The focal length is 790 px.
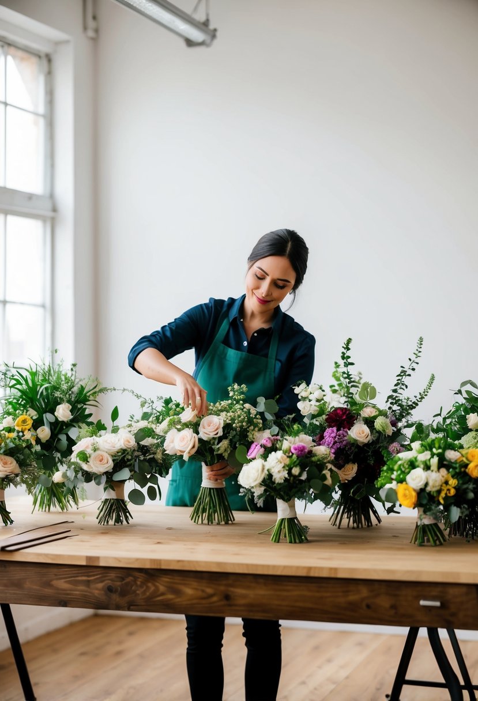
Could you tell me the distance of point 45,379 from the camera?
2.91 metres

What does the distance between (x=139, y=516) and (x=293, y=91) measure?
2869 mm

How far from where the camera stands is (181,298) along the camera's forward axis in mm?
4957

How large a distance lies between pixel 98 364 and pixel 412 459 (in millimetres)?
3219

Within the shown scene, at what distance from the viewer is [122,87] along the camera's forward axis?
506 cm

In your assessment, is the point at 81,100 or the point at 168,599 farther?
the point at 81,100

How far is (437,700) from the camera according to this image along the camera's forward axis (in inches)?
143

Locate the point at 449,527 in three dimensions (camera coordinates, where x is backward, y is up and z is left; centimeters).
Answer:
(-244, -55, -65)

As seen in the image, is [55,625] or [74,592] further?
[55,625]

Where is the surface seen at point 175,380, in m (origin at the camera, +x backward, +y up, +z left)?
(-2.80, -0.11, 0.23)

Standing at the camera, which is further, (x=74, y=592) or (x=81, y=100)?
(x=81, y=100)

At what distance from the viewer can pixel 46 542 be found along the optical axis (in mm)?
2453

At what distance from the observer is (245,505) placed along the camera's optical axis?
9.93 ft

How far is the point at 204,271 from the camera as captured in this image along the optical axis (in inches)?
193

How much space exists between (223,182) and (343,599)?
327 centimetres

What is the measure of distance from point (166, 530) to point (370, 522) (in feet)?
2.29

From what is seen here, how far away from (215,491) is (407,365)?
2.09m

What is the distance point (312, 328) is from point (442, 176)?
1.13 metres

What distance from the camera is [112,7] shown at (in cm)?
505

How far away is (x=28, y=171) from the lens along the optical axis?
488 cm

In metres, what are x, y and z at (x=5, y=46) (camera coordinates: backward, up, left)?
(-4.66, 1.80, 1.38)
